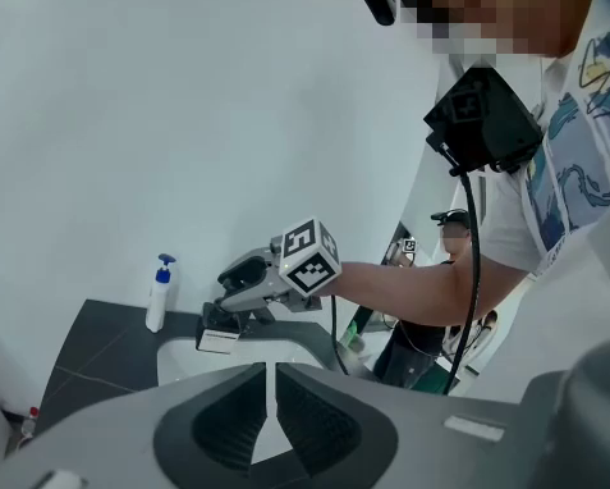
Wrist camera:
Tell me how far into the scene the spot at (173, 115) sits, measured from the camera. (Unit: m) about 0.323 m
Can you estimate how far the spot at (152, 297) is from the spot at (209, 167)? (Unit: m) about 0.316 m
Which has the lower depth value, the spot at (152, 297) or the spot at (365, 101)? the spot at (152, 297)
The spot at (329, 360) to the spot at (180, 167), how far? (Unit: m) about 0.665 m
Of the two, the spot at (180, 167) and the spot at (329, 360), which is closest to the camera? the spot at (180, 167)
